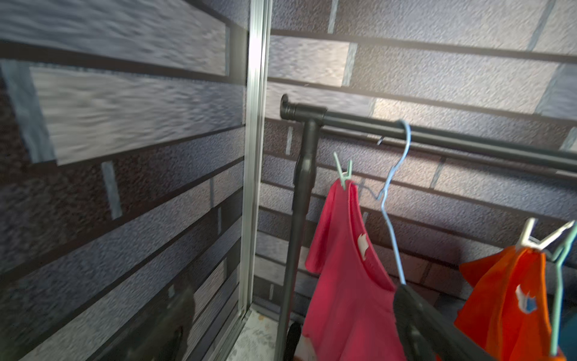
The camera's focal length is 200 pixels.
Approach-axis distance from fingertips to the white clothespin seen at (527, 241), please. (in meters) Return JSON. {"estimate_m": 0.155}
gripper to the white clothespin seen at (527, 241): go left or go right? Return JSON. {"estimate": "right"}
